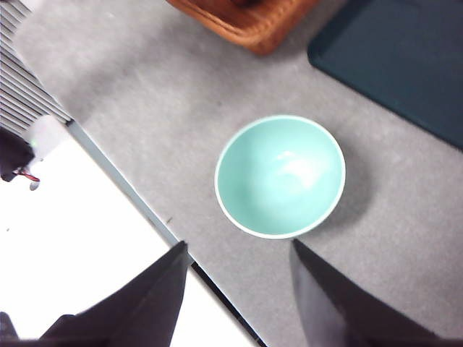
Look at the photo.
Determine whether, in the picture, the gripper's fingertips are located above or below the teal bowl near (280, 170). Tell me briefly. In the picture, the gripper's fingertips are below the teal bowl near (280, 170).
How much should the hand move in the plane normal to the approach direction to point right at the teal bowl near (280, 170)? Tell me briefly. Go 4.7cm to the right and 5.4cm down.
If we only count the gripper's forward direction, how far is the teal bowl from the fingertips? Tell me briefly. Close to 22.8cm.
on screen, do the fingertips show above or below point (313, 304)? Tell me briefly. The fingertips appear above point (313, 304) in the camera image.
